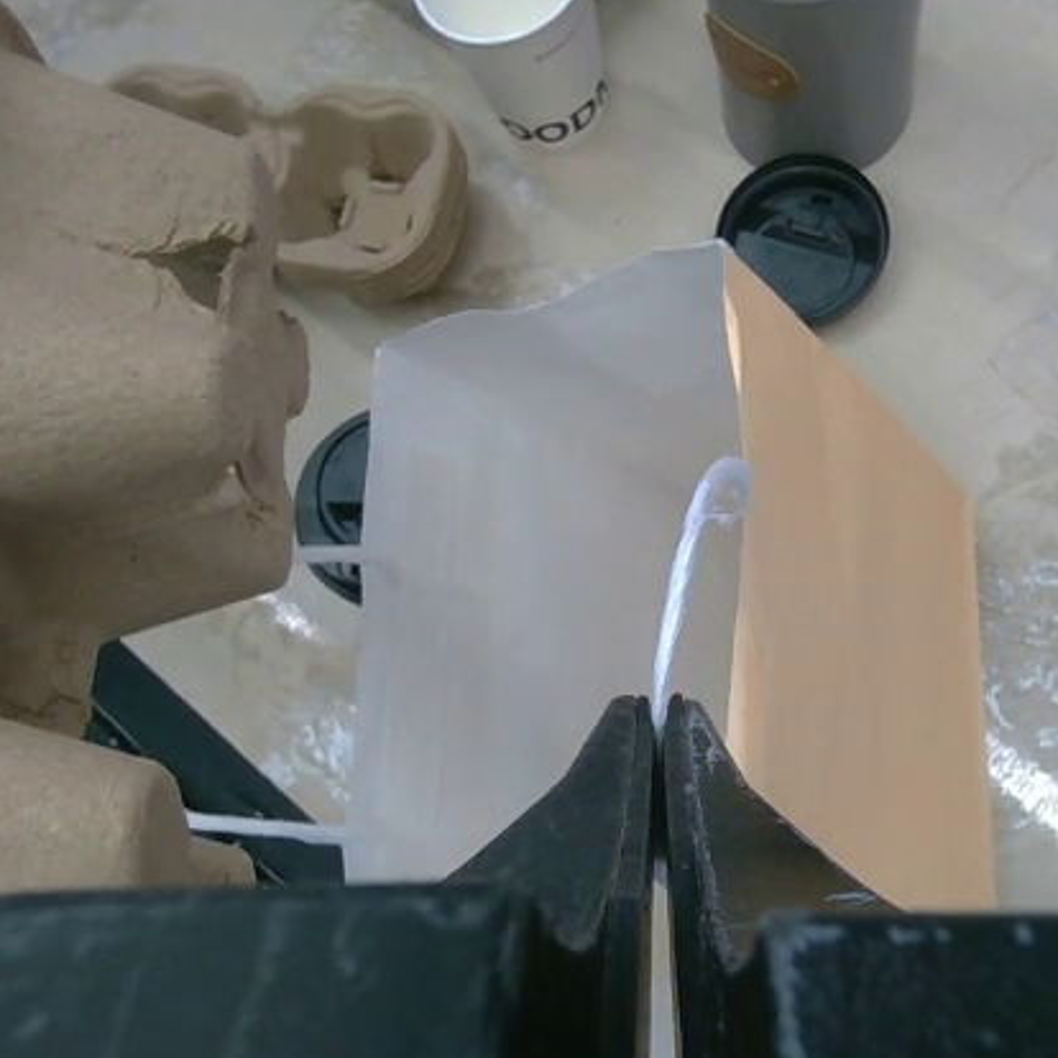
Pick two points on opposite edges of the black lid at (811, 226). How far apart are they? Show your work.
Physical span ≈ 8.8 cm
Opposite edges: (756, 171), (870, 285)
Apparent span = sqrt((870 - 756)^2 + (285 - 171)^2) = 161 px
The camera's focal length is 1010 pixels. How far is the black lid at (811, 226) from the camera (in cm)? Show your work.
Distance = focal length * physical span / apparent span = 1010 * 8.8 / 161 = 55.2 cm
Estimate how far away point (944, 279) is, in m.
0.535
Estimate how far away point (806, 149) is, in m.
0.531
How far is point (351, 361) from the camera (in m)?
0.578
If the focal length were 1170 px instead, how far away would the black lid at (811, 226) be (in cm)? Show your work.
Distance = focal length * physical span / apparent span = 1170 * 8.8 / 161 = 64.0 cm
